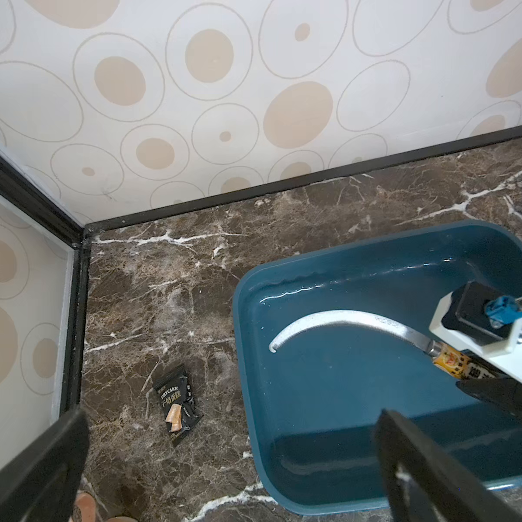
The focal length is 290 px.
How much reach is still needed along the approach axis to get level with the black snack packet?
=> 205 millimetres.
how far left-right is the black snack packet relative to the hand
=> 77 millimetres left.
